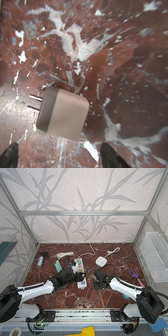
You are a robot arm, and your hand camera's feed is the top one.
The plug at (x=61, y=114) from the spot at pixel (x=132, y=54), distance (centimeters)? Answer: 9.6 cm
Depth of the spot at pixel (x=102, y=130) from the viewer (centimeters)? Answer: 13.8 cm
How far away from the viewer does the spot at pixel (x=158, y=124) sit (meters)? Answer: 0.145 m
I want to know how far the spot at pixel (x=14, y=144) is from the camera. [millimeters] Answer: 81 mm
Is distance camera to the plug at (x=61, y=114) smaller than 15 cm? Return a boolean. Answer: true
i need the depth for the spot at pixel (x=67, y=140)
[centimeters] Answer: 13.5 cm
